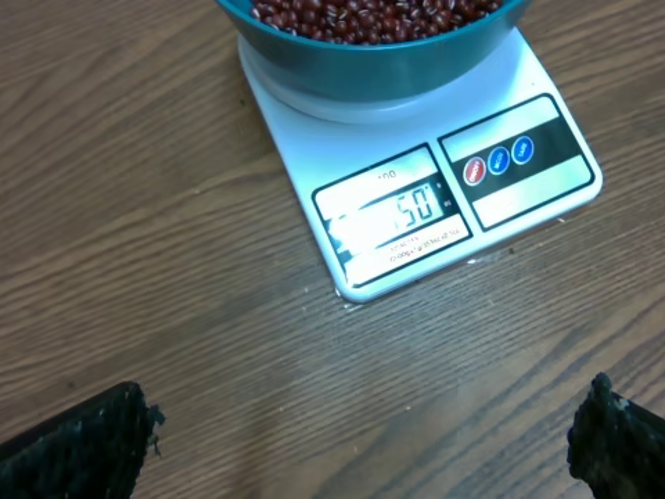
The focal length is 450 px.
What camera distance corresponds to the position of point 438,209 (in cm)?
22.8

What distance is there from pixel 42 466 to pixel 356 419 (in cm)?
16.9

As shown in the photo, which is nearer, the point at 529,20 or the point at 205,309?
the point at 205,309

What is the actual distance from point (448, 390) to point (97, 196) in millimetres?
225

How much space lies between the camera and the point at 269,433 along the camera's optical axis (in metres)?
0.225

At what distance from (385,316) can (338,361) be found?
33mm

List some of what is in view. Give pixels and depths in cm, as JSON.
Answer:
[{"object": "scale", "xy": [419, 180], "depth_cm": 23.2}]

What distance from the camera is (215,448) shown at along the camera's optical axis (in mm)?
226

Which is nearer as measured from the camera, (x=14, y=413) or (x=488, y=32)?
(x=488, y=32)

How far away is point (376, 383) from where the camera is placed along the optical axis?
0.738 ft

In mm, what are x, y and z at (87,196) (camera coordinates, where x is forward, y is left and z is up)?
(274, 142, 31)

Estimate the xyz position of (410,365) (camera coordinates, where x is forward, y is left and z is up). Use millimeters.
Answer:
(225, -40, -59)

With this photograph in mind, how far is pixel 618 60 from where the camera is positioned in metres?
0.257

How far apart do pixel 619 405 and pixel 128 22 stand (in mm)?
345

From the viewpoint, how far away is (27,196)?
0.279 meters

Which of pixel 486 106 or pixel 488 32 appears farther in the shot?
pixel 486 106

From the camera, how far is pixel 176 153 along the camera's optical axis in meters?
0.275

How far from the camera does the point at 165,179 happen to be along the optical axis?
0.271 meters
